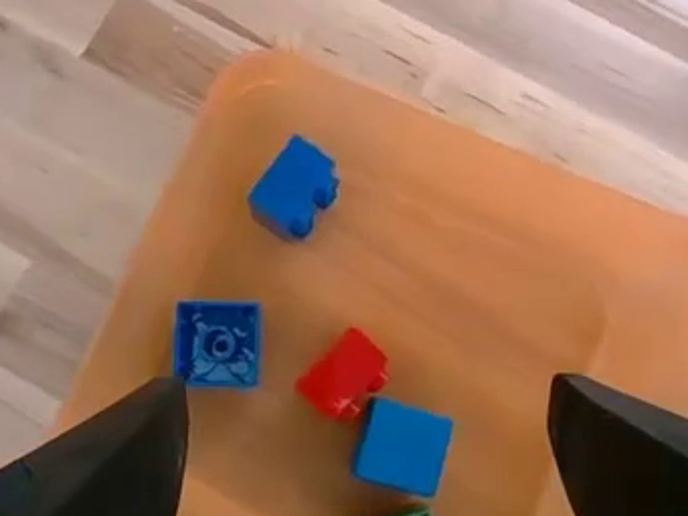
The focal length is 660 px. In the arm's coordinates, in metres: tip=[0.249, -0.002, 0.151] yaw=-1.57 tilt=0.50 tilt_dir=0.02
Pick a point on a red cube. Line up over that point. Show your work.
Red cube: at (342, 373)
Spot straight below the gripper: (346, 391)
Gap right in the picture ≈ -0.002 m
Gap up in the picture ≈ 0.006 m
Picture right, in the arm's axes = (cos(yaw), sin(yaw)) = (cos(-1.57), sin(-1.57)) = (0.001, -1.000)
Picture up, in the arm's axes = (-sin(yaw), cos(yaw)) = (1.000, 0.001)
Move = gap right × picture right + gap up × picture up = -0.002 × (0.001, -1.000) + 0.006 × (1.000, 0.001) = (0.006, 0.002) m
Target = tip + move = (0.249, -0.002) + (0.006, 0.002) = (0.255, 0.000) m
Distance to move = √(0.006² + 0.002²) = 0.006 m
Lined up to begin with (within 0.02 m)? 0.006 < 0.02, so yes
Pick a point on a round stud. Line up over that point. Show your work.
Round stud: at (215, 347)
Spot straight below the gripper: (346, 391)
Gap right in the picture ≈ -0.049 m
Gap up in the picture ≈ 0.016 m
Picture right, in the arm's axes = (cos(yaw), sin(yaw)) = (cos(-1.57), sin(-1.57)) = (0.001, -1.000)
Picture up, in the arm's axes = (-sin(yaw), cos(yaw)) = (1.000, 0.001)
Move = gap right × picture right + gap up × picture up = -0.049 × (0.001, -1.000) + 0.016 × (1.000, 0.001) = (0.016, 0.049) m
Target = tip + move = (0.249, -0.002) + (0.016, 0.049) = (0.265, 0.047) m
Distance to move = √(0.016² + 0.049²) = 0.052 m
Lined up to begin with (within 0.02 m)? 0.052 ≥ 0.02, so no
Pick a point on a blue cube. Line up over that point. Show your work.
Blue cube: at (296, 189)
Spot straight below the gripper: (346, 391)
Gap right in the picture ≈ -0.019 m
Gap up in the picture ≈ 0.076 m
Picture right, in the arm's axes = (cos(yaw), sin(yaw)) = (cos(-1.57), sin(-1.57)) = (0.001, -1.000)
Picture up, in the arm's axes = (-sin(yaw), cos(yaw)) = (1.000, 0.001)
Move = gap right × picture right + gap up × picture up = -0.019 × (0.001, -1.000) + 0.076 × (1.000, 0.001) = (0.076, 0.019) m
Target = tip + move = (0.249, -0.002) + (0.076, 0.019) = (0.325, 0.017) m
Distance to move = √(0.076² + 0.019²) = 0.078 m
Lined up to begin with (within 0.02 m)? 0.078 ≥ 0.02, so no
